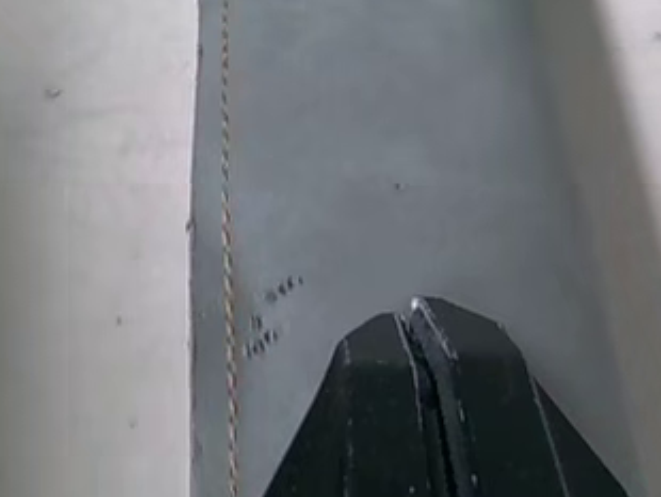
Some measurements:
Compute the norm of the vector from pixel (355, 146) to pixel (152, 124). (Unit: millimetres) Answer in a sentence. Measured in 3D, the distance from pixel (355, 146) to pixel (152, 124) is 39 millimetres.
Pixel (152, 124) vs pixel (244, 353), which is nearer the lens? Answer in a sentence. Of pixel (152, 124) and pixel (244, 353), the one in front from the camera's view is pixel (244, 353).
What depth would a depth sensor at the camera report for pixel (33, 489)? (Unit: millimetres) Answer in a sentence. Pixel (33, 489) sits 113 millimetres from the camera.
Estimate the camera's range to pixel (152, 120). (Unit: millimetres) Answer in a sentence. From the lens, pixel (152, 120) is about 136 millimetres away.
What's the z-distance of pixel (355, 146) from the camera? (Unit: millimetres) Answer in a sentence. Measured from the camera, pixel (355, 146) is 114 millimetres away.
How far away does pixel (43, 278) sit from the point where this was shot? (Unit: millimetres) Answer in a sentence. From the viewpoint of this photo, pixel (43, 278) is 130 millimetres away.
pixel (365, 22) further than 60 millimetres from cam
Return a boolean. true
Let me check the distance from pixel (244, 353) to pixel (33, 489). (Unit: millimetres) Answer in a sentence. Measured point to point, pixel (244, 353) and pixel (33, 489) are 36 millimetres apart.
